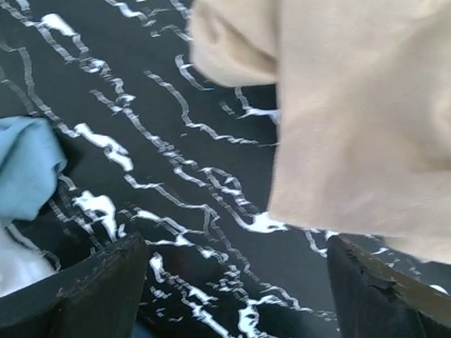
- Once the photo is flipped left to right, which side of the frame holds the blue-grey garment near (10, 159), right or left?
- right
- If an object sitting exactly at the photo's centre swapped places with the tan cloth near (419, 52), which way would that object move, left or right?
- right
